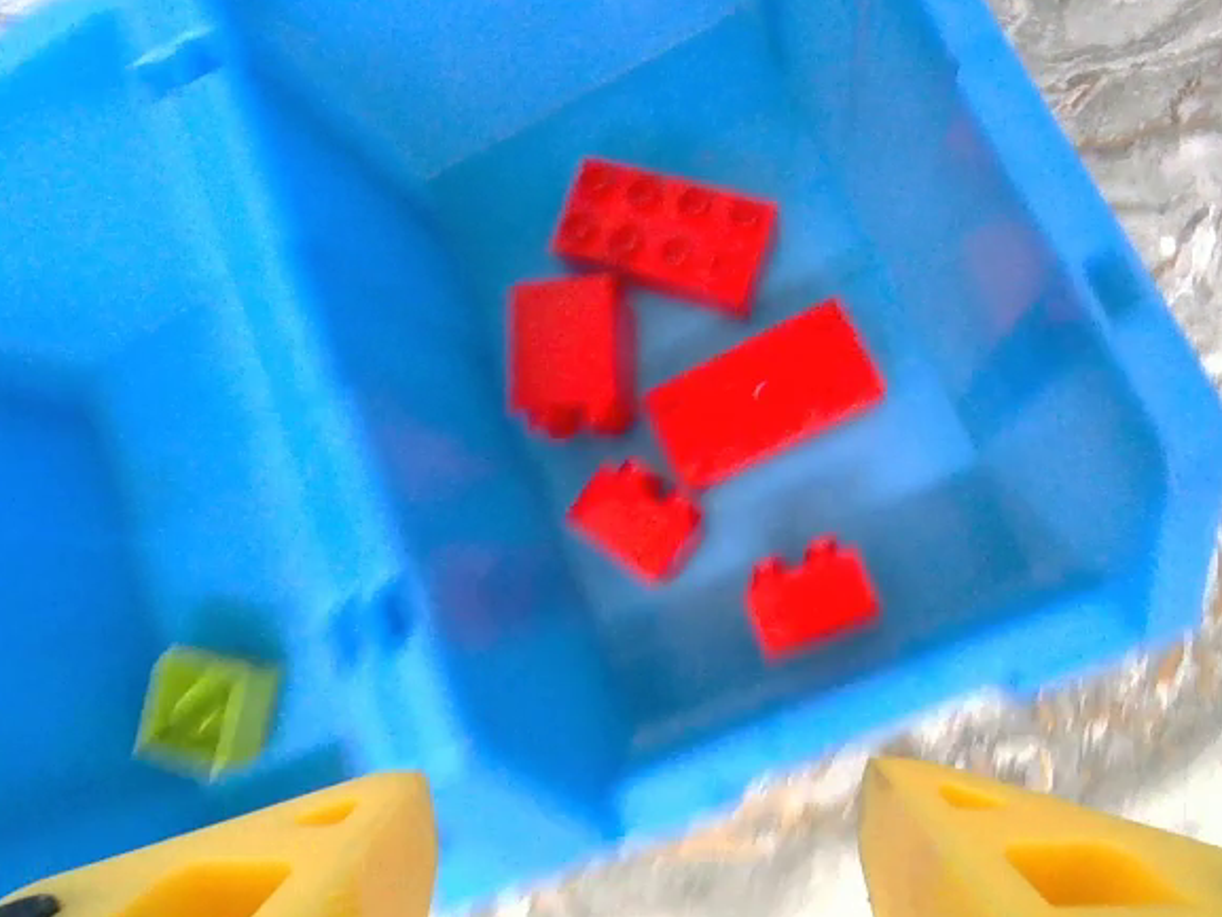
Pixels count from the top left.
Suppose a toss meant for the small red lego at (x=691, y=240) hit the green brick at (x=212, y=702) instead. Did it go wide to the right or left of the target, as seen by the camera? -> Left.
If you cropped rows off the top of the photo one at a time, which of the small red lego at (x=691, y=240) or the green brick at (x=212, y=702) would disappear first? -> The small red lego.
Suppose the small red lego at (x=691, y=240) is rotated so it points at the green brick at (x=212, y=702). Does it then point left or right in the camera's view? -> Left.
After turning the picture upside down, would the green brick at (x=212, y=702) end up nearer the bottom edge than the small red lego at (x=691, y=240)? -> No.
